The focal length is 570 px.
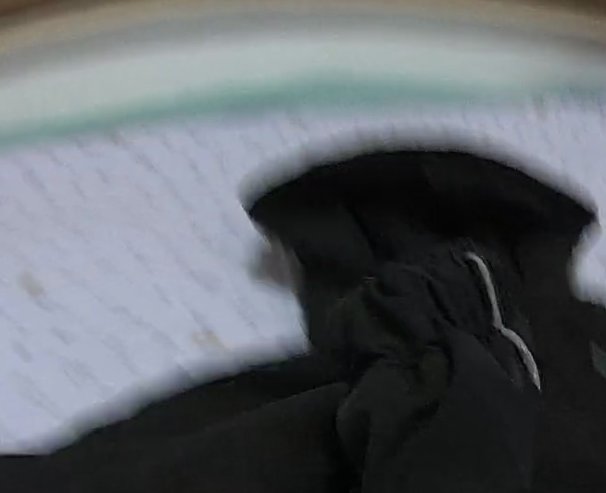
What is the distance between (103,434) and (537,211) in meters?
0.331

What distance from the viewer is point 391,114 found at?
2.222ft

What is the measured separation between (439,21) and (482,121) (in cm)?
19.6

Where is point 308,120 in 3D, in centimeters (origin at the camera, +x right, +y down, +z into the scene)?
(0.1, -14.8, 65.9)

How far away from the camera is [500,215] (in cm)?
40.6

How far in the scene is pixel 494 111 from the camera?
2.262ft

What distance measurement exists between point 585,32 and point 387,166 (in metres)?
0.610

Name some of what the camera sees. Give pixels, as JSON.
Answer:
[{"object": "jacket sleeve", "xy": [442, 446]}]

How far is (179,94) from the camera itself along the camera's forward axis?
70.7 cm

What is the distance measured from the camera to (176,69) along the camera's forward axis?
0.696m

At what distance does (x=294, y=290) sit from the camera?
40.8 cm

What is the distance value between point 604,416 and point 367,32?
0.618 meters

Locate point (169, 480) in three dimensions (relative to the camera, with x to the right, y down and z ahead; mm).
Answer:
(-58, 90, 215)

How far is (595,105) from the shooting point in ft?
2.372

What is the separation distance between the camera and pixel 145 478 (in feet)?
0.719
